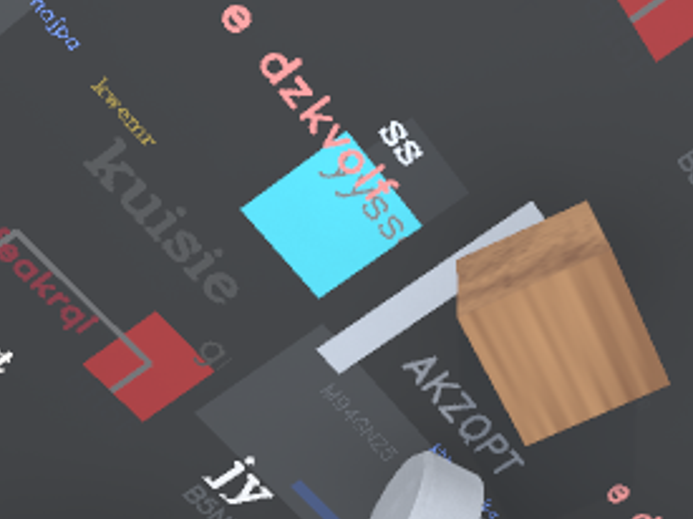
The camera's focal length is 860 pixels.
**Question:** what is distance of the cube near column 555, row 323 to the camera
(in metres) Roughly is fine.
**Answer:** 0.18 m

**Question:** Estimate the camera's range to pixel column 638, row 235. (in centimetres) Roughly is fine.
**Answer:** 21 cm

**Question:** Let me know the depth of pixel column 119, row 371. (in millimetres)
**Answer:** 238 mm

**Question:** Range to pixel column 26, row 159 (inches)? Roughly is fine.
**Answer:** 9 in

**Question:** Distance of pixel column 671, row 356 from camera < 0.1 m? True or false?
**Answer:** false

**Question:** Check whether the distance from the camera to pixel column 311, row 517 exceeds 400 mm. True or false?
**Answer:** false

